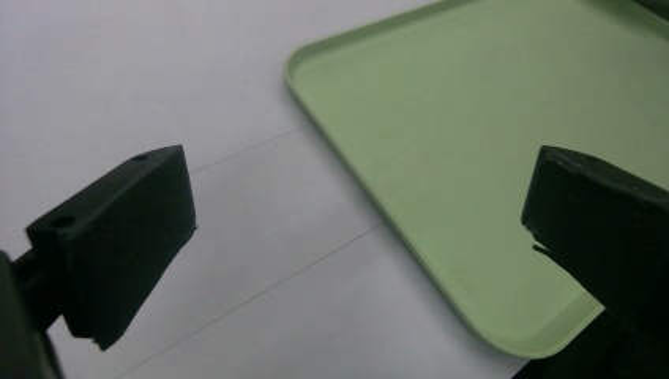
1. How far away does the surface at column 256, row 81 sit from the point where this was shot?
That's 0.267 m.
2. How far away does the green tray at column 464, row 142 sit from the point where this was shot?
That's 0.255 m.
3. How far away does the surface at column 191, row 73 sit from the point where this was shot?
That's 0.264 m.
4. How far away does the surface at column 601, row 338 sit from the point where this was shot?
That's 0.190 m.
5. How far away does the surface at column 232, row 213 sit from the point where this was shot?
That's 0.209 m.
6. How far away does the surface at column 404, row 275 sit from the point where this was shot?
That's 0.202 m.
